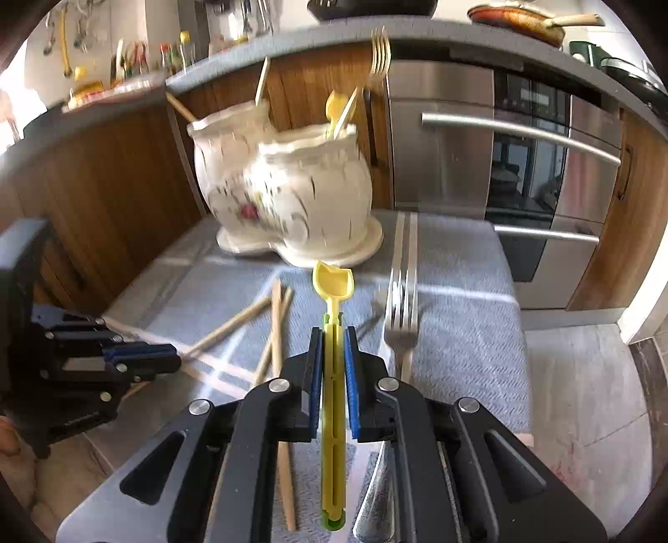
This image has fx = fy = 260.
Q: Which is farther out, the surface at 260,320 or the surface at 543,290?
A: the surface at 543,290
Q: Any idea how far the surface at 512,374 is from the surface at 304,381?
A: 13.6 cm
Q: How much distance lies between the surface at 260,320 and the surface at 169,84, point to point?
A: 55.4 cm
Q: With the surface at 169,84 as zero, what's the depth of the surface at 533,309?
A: 23.4 cm
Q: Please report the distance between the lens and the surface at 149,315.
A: 21.8 cm
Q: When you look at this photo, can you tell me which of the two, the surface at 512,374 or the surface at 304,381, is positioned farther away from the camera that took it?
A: the surface at 512,374
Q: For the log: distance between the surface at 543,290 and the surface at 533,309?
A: 8.0 cm
